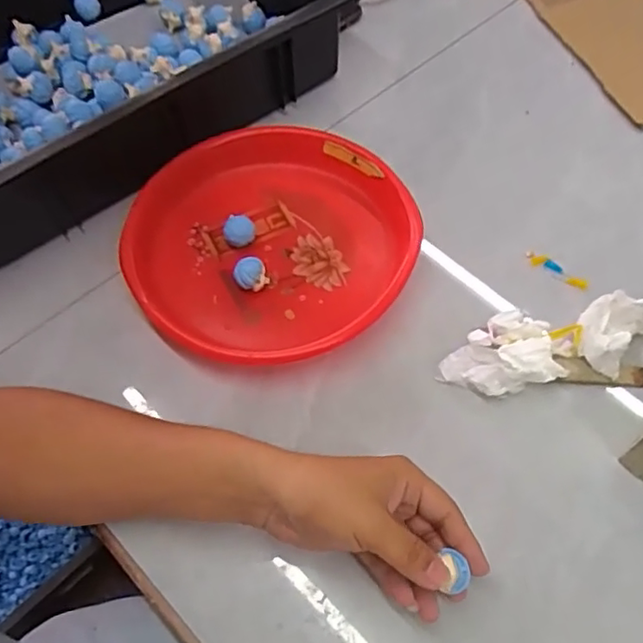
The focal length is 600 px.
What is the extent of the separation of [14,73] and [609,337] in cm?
63.3

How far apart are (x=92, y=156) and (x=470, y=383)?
37.3 centimetres

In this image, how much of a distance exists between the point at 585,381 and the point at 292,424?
24.0 cm

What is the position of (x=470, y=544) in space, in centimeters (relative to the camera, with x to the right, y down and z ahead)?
(9.9, 14.9, 38.0)

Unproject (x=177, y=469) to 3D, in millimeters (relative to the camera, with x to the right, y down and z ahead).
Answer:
(-93, 98, 382)

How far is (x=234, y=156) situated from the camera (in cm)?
61.2

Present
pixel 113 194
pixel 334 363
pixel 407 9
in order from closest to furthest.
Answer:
pixel 334 363
pixel 113 194
pixel 407 9

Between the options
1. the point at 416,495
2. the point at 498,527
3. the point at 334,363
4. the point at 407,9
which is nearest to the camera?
the point at 416,495

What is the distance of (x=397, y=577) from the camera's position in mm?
373

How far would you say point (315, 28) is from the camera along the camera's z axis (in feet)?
2.010

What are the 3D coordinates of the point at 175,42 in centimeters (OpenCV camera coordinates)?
(-15.2, -28.4, 68.5)

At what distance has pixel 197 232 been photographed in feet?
1.900

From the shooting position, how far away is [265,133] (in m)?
0.610

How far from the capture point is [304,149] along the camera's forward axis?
0.612 meters

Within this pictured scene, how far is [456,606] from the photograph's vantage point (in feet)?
1.299

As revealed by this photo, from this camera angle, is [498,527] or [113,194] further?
[113,194]

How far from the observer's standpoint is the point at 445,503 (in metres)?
0.384

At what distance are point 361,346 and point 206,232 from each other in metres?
0.190

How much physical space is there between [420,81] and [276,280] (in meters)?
0.299

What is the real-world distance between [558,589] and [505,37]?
60.0 centimetres

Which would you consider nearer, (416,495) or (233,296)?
(416,495)

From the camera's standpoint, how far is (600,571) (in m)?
0.400

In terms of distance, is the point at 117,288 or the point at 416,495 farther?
the point at 117,288
